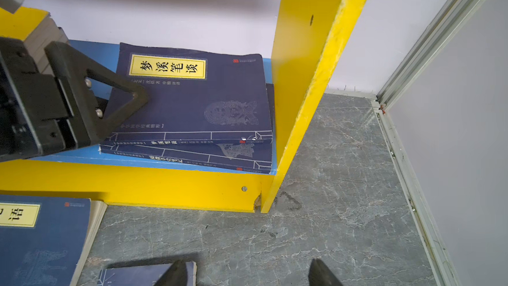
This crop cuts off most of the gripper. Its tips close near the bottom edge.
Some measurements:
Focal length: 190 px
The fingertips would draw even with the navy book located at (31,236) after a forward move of 14.0 cm.
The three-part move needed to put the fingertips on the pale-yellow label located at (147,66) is 12.6 cm to the left, 7.8 cm up and 20.4 cm forward.
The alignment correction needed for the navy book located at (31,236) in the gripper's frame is 31.1 cm to the left and 12.8 cm down.
